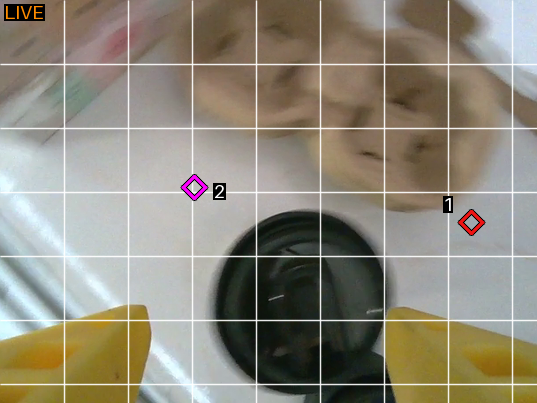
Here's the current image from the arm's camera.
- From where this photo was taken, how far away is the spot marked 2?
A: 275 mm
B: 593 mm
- A
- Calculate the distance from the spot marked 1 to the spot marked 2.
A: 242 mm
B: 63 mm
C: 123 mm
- A
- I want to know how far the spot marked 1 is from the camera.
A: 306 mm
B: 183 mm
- A
